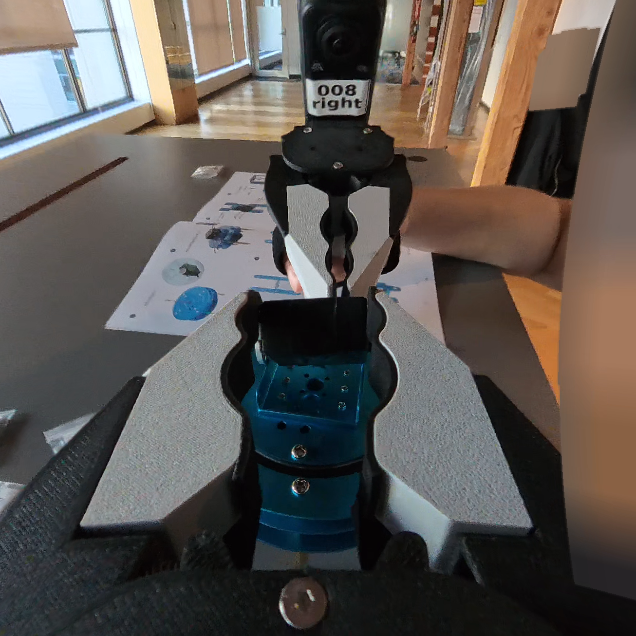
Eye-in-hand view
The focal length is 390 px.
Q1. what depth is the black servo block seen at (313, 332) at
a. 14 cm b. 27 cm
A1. a.

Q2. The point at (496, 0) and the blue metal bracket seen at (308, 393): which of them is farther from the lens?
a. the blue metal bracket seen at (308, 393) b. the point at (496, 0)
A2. b.

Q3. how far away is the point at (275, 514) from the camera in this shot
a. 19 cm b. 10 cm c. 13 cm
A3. c.

